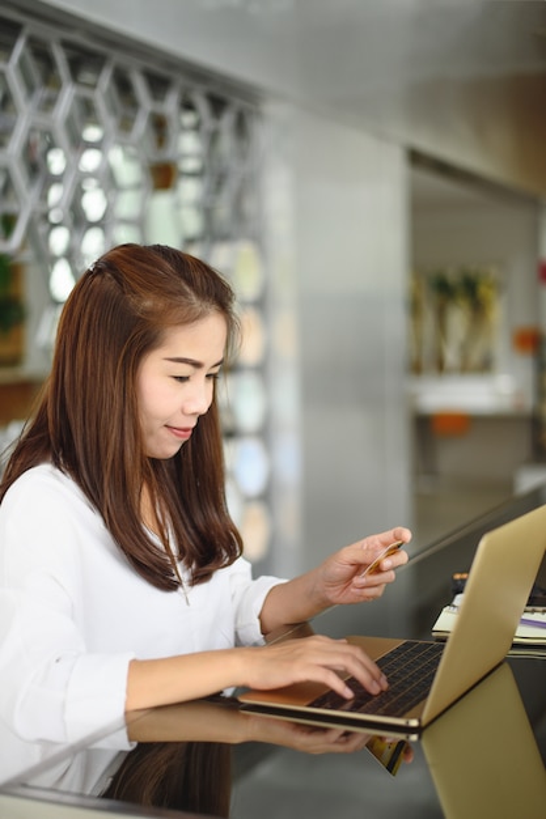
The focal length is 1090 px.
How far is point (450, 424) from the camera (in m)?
10.664
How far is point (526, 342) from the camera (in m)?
10.180
